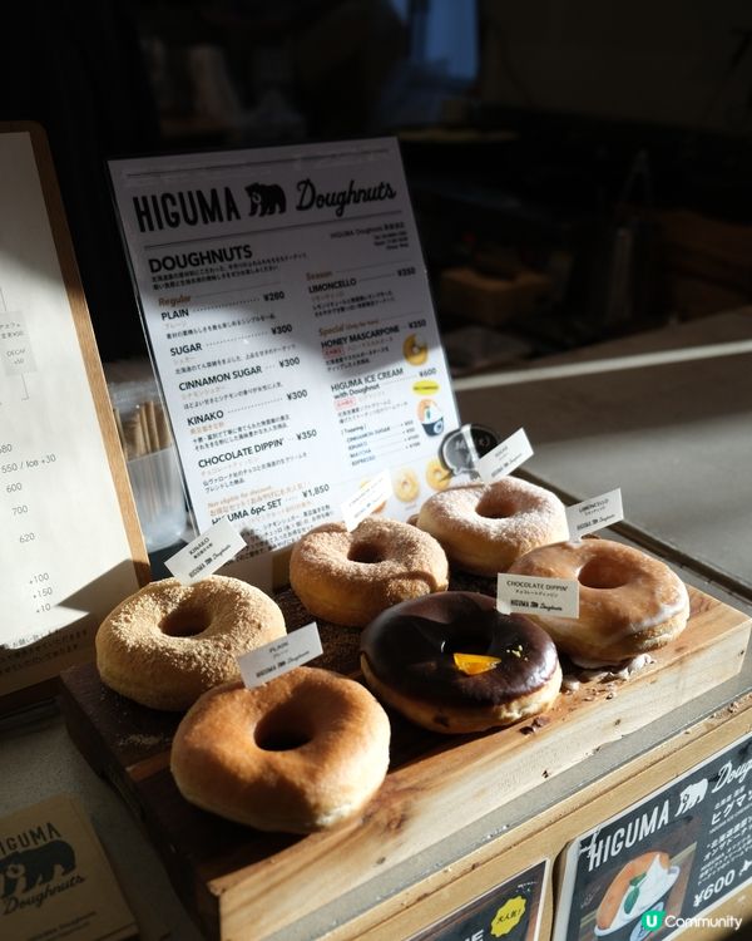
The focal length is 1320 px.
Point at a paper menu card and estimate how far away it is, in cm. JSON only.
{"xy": [290, 330], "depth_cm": 79.6}
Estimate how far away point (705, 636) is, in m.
0.712
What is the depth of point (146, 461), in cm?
78.9
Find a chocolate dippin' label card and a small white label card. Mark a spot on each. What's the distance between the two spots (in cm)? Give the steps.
Chocolate dippin' label card: pixel (537, 595), depth ≈ 67.5 cm
Small white label card: pixel (280, 655), depth ≈ 62.4 cm
Difference in the image plane ≈ 13.0 cm
Depth difference = 67.5 − 62.4 = 5.1 cm
Distance = √(difference in the image plane² + depth difference²) = √(13.0² + 5.1²) = 14.0 cm
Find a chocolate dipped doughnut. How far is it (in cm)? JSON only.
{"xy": [459, 664], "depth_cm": 63.3}
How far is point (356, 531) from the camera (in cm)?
76.8
